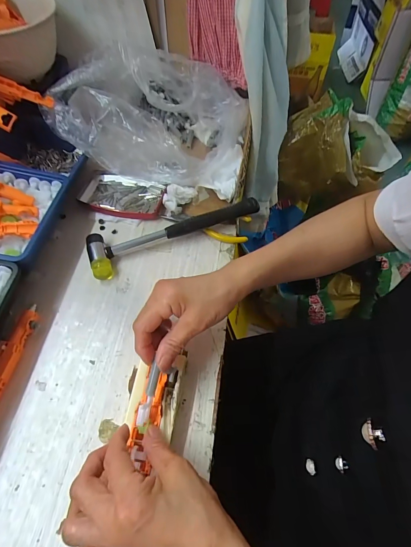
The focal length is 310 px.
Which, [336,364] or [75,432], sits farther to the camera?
[336,364]

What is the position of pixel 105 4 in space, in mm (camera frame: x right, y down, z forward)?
(-156, -421, 479)

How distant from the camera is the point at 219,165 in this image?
1.442 feet

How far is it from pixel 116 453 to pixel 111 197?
35.4 cm

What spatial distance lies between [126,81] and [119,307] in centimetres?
36.1

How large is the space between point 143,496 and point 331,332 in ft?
1.08

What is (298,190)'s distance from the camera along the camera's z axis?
2.912 feet

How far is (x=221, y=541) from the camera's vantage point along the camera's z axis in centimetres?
19.3

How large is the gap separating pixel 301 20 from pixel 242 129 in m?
0.16

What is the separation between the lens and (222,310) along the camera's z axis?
0.896 ft

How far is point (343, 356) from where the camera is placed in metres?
0.36

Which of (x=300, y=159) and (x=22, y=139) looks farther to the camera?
(x=300, y=159)

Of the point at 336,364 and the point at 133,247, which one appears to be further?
the point at 133,247

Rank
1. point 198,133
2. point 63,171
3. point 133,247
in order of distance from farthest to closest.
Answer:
point 198,133, point 63,171, point 133,247

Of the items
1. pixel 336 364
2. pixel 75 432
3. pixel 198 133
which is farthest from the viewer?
pixel 198 133

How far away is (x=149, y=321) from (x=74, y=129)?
13.15 inches

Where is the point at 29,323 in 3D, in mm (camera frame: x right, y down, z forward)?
(-194, 55, 337)

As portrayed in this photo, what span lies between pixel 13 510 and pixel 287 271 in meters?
0.33

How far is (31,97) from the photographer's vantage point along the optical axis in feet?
1.40

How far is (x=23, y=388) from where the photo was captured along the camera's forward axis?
0.32m

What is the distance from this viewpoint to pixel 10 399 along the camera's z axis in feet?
1.03

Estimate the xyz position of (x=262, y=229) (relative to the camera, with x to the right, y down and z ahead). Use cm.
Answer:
(10.9, -8.4, 58.5)

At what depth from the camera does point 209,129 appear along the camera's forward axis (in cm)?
52.0
